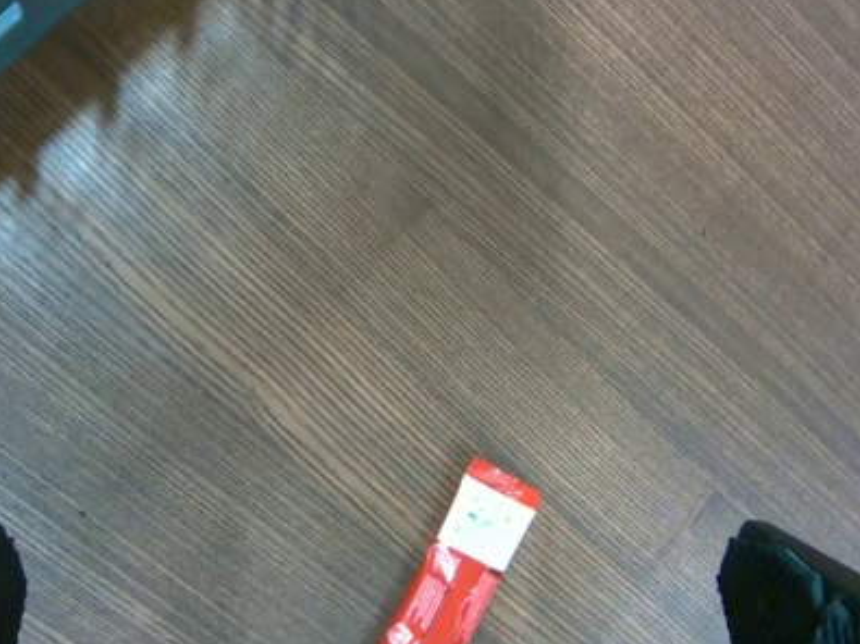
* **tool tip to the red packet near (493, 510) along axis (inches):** 5.1
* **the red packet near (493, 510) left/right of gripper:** right
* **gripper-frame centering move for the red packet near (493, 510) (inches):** 1.7 to the right, then 4.2 down
